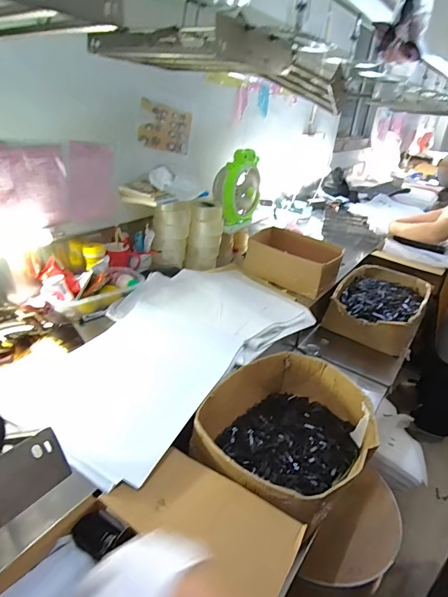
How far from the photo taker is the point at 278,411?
0.930m

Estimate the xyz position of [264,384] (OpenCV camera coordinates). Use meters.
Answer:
(0.100, 0.213, 0.944)

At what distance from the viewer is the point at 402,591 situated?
1.334 m

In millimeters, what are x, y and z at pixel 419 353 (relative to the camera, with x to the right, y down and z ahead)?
(1145, 324, 2249)

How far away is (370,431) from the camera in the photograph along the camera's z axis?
2.566 ft

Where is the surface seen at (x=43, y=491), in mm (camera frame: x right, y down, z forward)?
(-176, 188, 373)

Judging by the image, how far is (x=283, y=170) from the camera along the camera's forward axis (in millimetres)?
2110

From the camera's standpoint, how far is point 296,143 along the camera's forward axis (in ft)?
6.937

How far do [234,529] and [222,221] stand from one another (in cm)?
99.1

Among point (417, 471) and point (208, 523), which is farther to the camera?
point (417, 471)

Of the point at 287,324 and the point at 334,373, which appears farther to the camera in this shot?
the point at 287,324

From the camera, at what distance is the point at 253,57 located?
2.266 ft

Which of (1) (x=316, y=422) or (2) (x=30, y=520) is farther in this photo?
(1) (x=316, y=422)

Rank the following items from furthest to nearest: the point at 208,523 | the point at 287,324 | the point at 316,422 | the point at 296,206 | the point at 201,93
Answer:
the point at 296,206 > the point at 201,93 > the point at 287,324 > the point at 316,422 > the point at 208,523

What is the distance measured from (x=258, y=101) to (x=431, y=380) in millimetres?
1652

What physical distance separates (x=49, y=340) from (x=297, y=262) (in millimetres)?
768

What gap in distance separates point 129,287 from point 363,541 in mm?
898

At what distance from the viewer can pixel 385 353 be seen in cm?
121.4

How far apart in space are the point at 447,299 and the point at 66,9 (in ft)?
7.619

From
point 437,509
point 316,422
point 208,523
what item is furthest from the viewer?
point 437,509

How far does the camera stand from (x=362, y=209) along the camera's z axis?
2.360 metres

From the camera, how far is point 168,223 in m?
1.257

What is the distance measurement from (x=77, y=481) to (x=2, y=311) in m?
0.436
